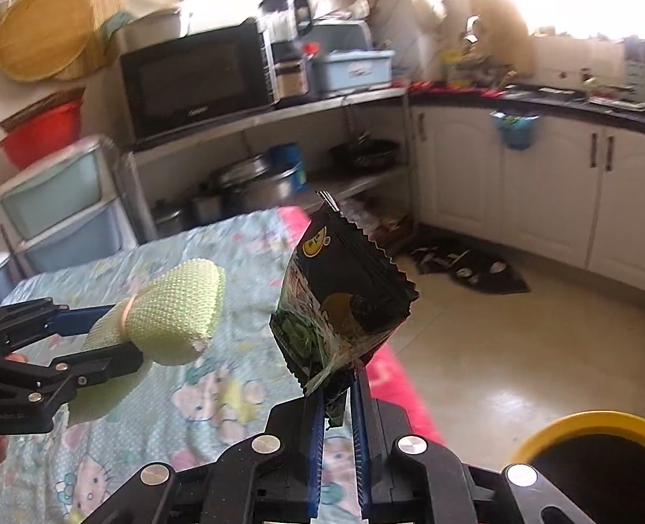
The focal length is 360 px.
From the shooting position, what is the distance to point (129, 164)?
2.654 ft

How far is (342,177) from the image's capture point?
1.491 m

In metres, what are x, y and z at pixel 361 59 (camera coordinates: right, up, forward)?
(0.150, 0.831, 1.288)

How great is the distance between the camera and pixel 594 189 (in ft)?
3.294

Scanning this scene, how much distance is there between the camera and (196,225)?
124.3cm

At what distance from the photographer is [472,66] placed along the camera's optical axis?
59.16 inches

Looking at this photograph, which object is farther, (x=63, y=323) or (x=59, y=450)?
(x=59, y=450)

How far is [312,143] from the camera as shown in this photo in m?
1.646

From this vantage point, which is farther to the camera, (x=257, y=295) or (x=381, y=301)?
(x=257, y=295)

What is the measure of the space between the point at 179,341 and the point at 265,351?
0.831 feet

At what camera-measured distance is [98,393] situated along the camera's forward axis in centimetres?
17.1

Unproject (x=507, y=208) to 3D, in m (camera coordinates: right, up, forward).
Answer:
(0.769, 0.235, 1.342)

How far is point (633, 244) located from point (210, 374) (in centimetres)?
141.0

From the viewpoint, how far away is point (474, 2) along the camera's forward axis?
55.04 inches

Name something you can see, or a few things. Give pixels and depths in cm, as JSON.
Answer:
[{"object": "dark mat", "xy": [469, 266], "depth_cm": 147.1}, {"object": "microwave", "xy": [201, 79], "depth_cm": 83.1}, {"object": "dark snack packet", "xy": [341, 295], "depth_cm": 9.1}]

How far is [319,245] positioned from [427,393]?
996 millimetres

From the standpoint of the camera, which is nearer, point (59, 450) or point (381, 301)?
point (381, 301)

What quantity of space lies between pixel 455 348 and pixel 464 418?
0.288 metres
